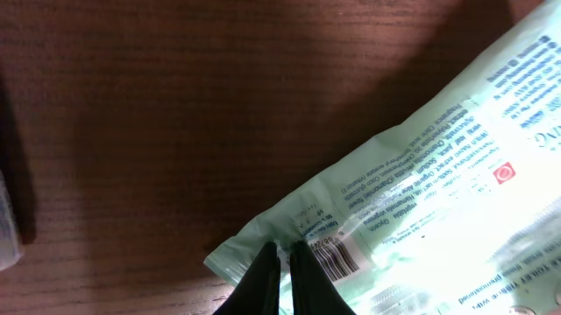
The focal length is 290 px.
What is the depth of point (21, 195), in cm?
8.0
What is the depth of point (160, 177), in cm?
8.8
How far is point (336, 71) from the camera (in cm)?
9.6
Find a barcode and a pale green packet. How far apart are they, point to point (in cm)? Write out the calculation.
Barcode: pixel (339, 266), depth: about 9.1 cm
Pale green packet: pixel (429, 201), depth: about 8.9 cm
Difference in the image plane: about 3.5 cm
Depth difference = 9.1 - 8.9 = 0.2 cm
Distance = sqrt(difference in the image plane^2 + depth difference^2) = sqrt(3.5^2 + 0.2^2) = 3.5 cm
